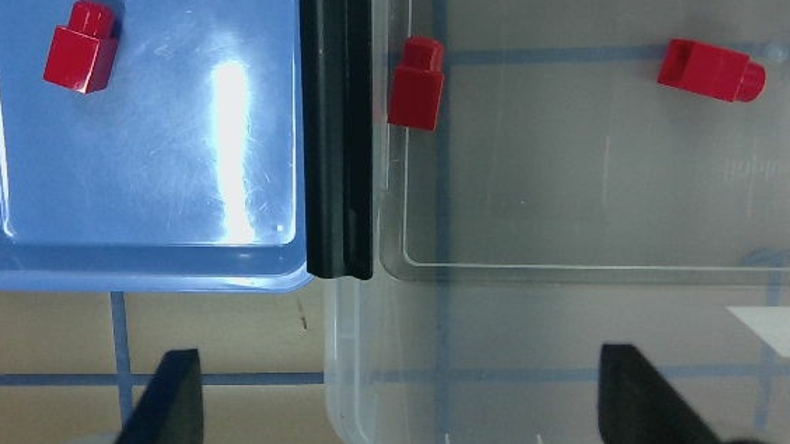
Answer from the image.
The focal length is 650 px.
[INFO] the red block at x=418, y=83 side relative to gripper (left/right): Right
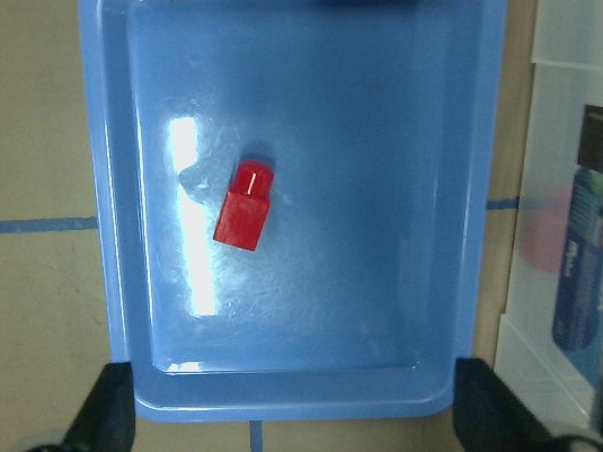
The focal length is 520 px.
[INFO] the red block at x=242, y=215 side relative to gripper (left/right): Left
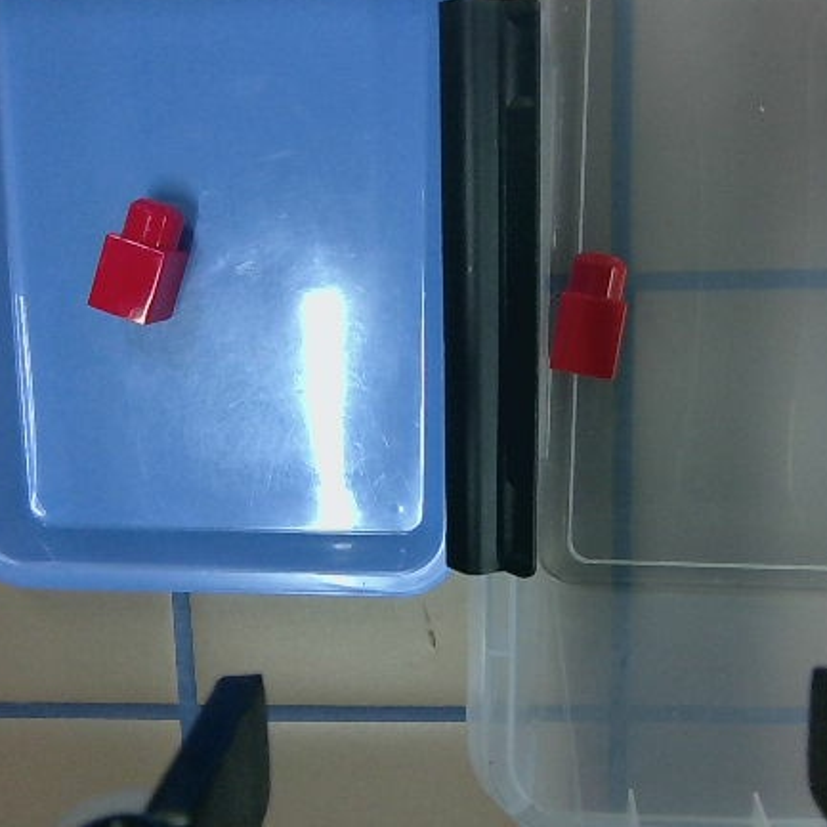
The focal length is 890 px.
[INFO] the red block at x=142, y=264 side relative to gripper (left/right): Left
